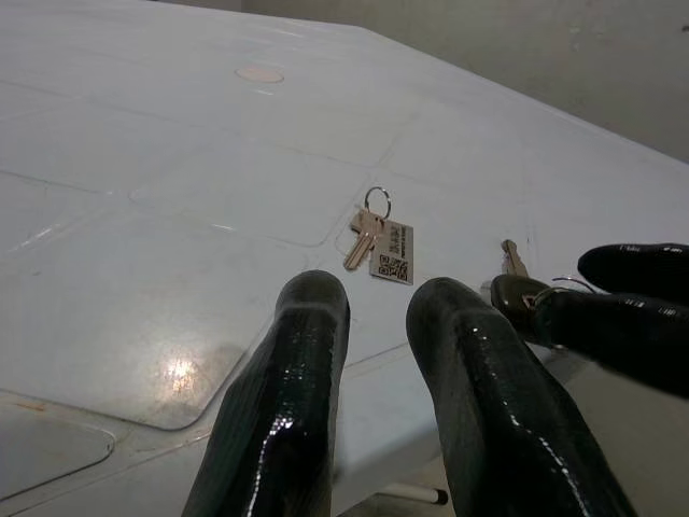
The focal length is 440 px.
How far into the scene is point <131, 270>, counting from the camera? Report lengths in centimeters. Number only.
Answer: 17.6
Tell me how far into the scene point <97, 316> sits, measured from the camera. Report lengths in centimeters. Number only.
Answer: 15.5
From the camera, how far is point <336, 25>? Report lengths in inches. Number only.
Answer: 32.8
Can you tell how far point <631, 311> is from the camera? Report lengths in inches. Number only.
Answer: 5.7
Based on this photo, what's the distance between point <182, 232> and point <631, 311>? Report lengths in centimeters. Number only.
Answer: 18.5
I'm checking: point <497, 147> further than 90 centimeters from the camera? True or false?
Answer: False.
